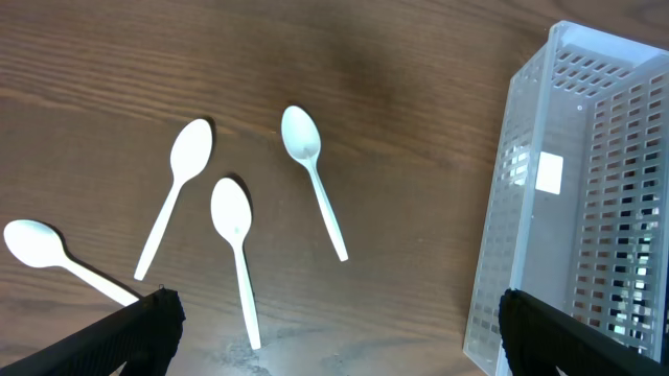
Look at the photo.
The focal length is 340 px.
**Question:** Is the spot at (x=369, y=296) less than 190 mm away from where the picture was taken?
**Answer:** nope

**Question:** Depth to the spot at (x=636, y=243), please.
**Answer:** 30.5 cm

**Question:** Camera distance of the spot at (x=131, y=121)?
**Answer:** 35.3 cm

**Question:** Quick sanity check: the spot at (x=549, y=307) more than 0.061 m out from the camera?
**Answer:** yep

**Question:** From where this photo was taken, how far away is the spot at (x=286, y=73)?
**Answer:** 37.7 cm

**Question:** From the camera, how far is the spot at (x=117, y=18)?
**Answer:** 36.9 cm

